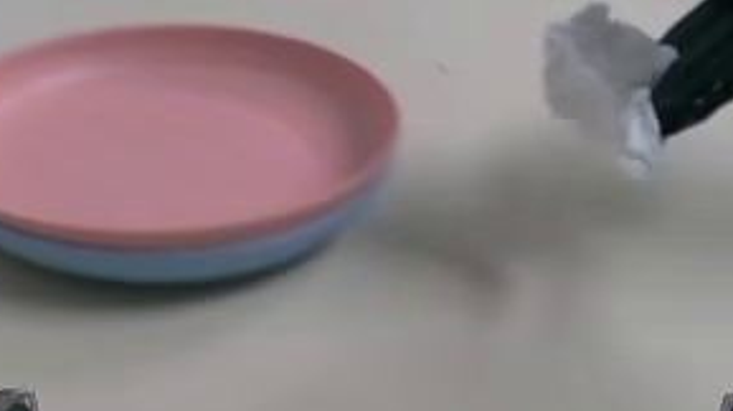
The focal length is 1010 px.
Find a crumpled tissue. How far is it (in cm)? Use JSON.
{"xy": [597, 82], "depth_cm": 33.5}
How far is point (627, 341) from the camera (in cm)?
33.1
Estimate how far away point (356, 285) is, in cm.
34.9
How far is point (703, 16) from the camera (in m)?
0.351
